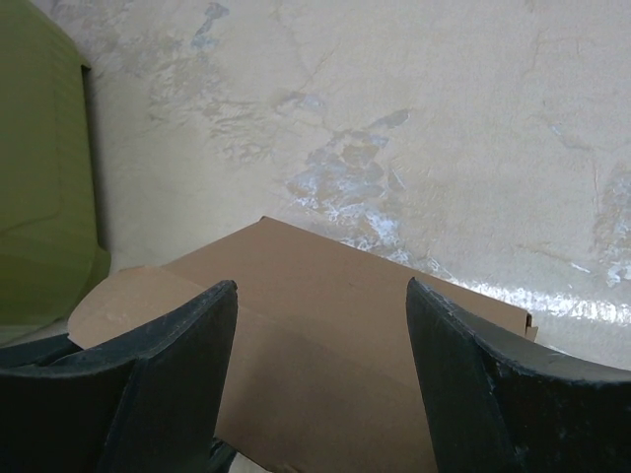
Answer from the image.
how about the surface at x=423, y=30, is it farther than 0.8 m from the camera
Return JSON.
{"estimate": false}
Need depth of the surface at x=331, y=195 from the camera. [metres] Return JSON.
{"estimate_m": 0.313}
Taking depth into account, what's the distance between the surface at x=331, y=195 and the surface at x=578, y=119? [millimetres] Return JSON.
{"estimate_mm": 184}
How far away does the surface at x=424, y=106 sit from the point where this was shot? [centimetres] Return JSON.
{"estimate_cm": 30.7}
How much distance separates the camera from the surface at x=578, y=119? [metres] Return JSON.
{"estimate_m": 0.269}
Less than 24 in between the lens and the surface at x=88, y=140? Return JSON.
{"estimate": true}
